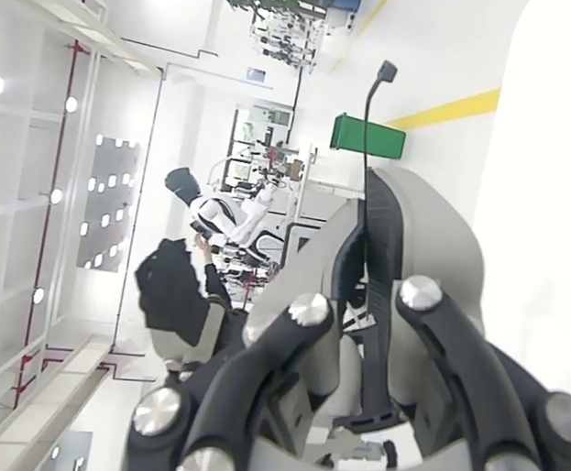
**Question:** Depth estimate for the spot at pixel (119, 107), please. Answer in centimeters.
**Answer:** Approx. 718.5 centimeters.

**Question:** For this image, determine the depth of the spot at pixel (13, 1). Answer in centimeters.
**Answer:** Approx. 573.6 centimeters.

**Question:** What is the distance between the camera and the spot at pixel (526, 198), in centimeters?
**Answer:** Approx. 34.5 centimeters.

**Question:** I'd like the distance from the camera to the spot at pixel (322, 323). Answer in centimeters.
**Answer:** Approx. 8.4 centimeters.

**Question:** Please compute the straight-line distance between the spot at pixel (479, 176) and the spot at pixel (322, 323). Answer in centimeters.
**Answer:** Approx. 179.0 centimeters.

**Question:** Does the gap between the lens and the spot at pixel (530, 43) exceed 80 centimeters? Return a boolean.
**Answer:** False

